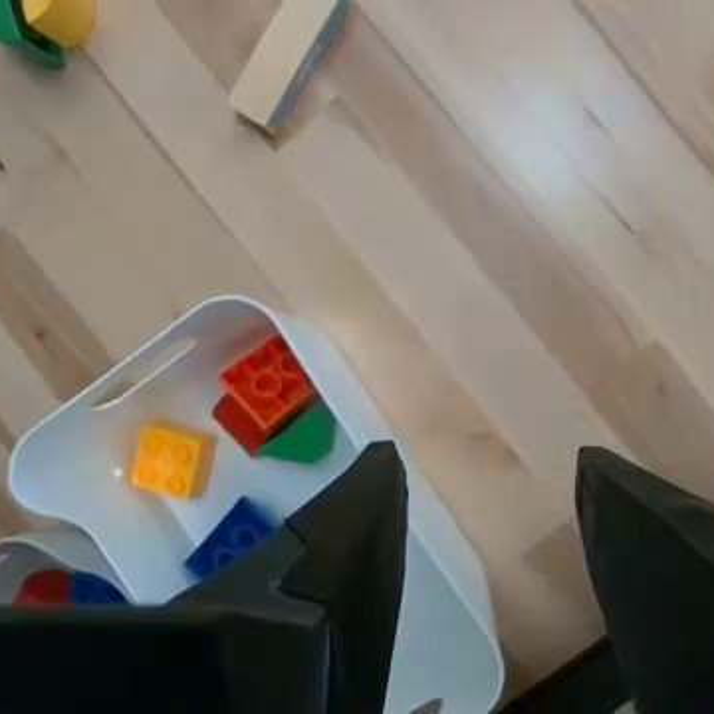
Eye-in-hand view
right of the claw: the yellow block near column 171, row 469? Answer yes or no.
no
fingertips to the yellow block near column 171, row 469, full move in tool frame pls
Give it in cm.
In the end effector's own frame, reaching the yellow block near column 171, row 469 takes a move of 14.2 centimeters left, 10.6 centimeters down and 18.4 centimeters forward.
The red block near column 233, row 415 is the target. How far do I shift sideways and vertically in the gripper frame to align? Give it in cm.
To line the gripper up with the red block near column 233, row 415 in its own frame, it should move 10.8 centimeters left and 7.7 centimeters down.
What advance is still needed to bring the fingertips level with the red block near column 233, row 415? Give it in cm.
The red block near column 233, row 415 lies ahead of the gripper tips, along the gripper axis, by 18.6 centimeters.
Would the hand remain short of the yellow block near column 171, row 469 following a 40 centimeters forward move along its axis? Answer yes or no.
no
